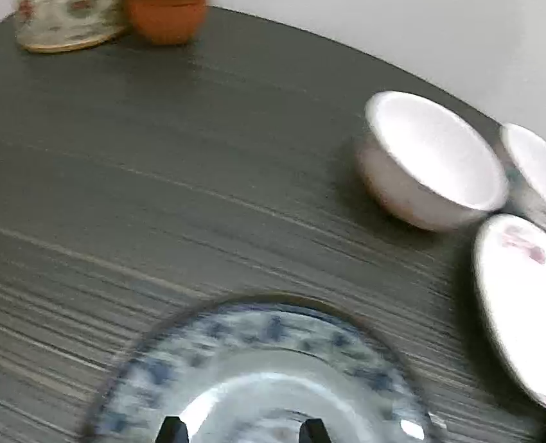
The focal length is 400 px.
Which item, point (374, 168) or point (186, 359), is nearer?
point (186, 359)

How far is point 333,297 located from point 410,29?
36.9cm

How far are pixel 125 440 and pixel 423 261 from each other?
0.235 meters

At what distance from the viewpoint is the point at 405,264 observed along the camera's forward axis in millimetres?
275

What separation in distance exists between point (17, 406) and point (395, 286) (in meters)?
0.246

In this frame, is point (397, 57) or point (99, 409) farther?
point (397, 57)

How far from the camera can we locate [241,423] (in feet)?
0.584

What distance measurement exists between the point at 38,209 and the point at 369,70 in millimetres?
380

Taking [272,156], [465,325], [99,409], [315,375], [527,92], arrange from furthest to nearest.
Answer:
[527,92] → [272,156] → [465,325] → [315,375] → [99,409]

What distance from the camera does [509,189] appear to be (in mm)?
318

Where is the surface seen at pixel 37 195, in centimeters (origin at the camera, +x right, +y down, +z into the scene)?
(-15.7, -2.6, 23.5)

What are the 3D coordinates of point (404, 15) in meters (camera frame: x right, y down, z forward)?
(0.158, -0.259, 0.416)

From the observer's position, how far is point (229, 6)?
0.456 meters

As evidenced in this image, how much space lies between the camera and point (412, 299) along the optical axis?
0.849ft

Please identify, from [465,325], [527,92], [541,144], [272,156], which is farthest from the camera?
[527,92]

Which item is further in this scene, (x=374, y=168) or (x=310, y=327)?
(x=374, y=168)

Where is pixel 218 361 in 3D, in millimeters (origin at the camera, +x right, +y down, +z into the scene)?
(-28, 70, 189)

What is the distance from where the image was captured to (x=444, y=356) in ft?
0.785

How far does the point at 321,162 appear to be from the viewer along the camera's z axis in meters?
0.314

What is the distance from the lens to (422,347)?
0.782 ft

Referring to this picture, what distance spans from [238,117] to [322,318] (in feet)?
0.618

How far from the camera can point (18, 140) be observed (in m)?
0.260

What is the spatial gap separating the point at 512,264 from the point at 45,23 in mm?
485
